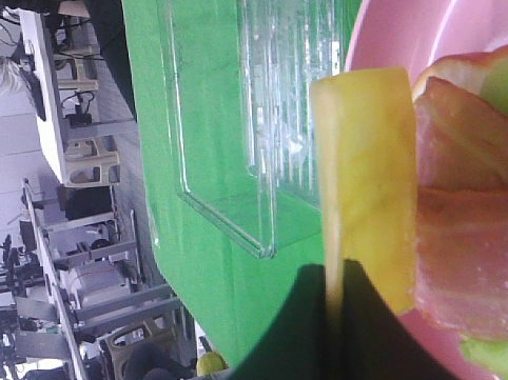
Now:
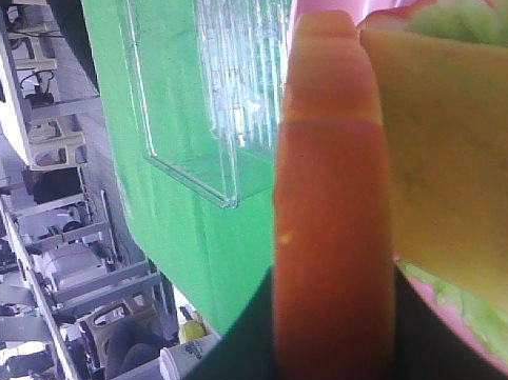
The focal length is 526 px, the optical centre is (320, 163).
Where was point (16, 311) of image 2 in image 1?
[39, 325]
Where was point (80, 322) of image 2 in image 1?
[100, 341]
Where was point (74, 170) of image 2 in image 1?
[106, 188]
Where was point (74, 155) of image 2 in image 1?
[107, 174]
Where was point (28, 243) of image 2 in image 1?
[57, 259]
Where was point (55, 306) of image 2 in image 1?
[77, 324]
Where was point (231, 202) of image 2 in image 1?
[266, 252]
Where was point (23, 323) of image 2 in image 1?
[44, 339]
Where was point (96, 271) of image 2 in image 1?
[119, 290]
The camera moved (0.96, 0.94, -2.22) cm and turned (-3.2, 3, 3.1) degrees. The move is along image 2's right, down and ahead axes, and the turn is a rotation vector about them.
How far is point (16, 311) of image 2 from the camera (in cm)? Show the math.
Match in image 1: (39, 325)
Lens distortion: small
Corrected for the turn = (39, 325) rotated by (3.2, -3, -3.1) degrees = (16, 313)
Shift in y = 313 - 311 = 2 px, too small to triangulate
Estimated depth ≈ 325.0 cm
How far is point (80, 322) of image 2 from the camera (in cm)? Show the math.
Match in image 1: (100, 341)
Lens distortion: small
Corrected for the turn = (100, 341) rotated by (3.2, -3, -3.1) degrees = (81, 325)
Shift in y = 325 - 322 = 3 px, too small to triangulate
Estimated depth ≈ 339.9 cm
